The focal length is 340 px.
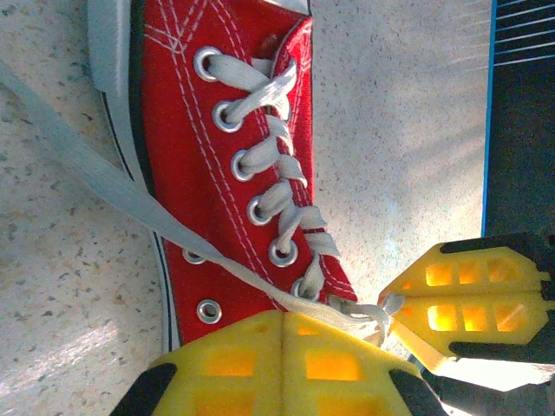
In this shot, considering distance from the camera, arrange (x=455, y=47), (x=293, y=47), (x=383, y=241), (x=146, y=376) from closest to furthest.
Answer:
1. (x=146, y=376)
2. (x=293, y=47)
3. (x=383, y=241)
4. (x=455, y=47)

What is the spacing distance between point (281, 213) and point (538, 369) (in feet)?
0.348

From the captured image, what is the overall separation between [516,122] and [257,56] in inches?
25.29

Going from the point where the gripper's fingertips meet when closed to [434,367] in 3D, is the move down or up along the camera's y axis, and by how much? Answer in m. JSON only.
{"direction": "down", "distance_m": 0.033}

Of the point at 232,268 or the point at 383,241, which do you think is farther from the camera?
the point at 383,241

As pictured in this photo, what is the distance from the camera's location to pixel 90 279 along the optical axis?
119 millimetres

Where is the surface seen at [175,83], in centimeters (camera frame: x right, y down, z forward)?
(-2.9, -3.6, 9.7)

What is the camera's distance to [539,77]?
552 mm

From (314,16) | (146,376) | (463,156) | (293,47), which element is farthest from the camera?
(463,156)

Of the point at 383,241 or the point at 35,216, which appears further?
the point at 383,241

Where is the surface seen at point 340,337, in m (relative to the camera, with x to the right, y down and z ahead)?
(0.014, 0.029, 0.074)

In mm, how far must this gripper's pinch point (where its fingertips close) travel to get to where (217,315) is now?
26

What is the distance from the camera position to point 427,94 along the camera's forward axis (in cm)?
34.2

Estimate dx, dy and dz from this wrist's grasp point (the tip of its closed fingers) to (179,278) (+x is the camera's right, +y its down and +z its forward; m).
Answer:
(-0.033, -0.011, 0.016)

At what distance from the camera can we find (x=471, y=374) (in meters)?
0.139

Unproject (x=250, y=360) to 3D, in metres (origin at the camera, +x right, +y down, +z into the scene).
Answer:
(-0.006, 0.032, 0.071)

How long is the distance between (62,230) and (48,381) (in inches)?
2.01

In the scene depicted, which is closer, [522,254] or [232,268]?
[232,268]

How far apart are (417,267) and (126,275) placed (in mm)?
125

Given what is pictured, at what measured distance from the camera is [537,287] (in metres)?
0.127

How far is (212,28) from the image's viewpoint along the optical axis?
98 millimetres

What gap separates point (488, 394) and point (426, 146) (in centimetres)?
29.6

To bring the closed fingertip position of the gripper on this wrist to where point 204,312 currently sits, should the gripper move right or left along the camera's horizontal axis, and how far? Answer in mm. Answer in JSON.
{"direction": "left", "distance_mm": 25}

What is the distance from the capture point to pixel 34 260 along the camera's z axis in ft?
0.347

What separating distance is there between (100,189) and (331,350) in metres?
0.091

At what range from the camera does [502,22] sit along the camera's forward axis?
0.567 meters

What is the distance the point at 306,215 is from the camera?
0.381 feet
